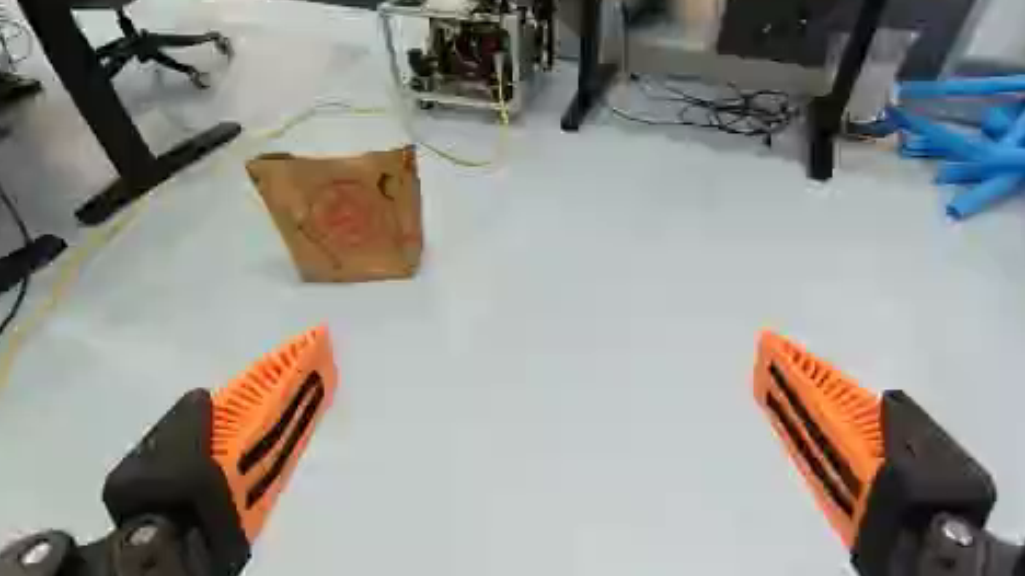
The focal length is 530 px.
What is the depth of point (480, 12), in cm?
171.0
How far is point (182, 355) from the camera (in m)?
1.189
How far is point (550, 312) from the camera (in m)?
1.282
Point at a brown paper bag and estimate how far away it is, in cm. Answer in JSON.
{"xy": [347, 213], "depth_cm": 128.9}
